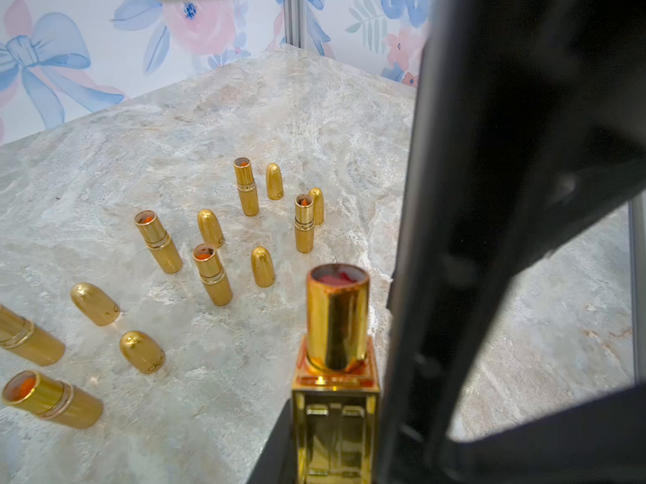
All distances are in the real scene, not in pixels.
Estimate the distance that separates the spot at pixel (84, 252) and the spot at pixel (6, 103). 27.5cm
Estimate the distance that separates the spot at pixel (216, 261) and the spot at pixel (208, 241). 7.8cm
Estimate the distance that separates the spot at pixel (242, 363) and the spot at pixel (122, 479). 9.0cm
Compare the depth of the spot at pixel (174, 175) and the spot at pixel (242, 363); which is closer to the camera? the spot at pixel (242, 363)
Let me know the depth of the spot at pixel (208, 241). 28.5cm
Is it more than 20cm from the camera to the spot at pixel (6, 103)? yep
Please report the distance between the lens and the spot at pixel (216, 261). 21.6cm
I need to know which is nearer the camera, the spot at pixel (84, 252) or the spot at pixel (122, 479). the spot at pixel (122, 479)
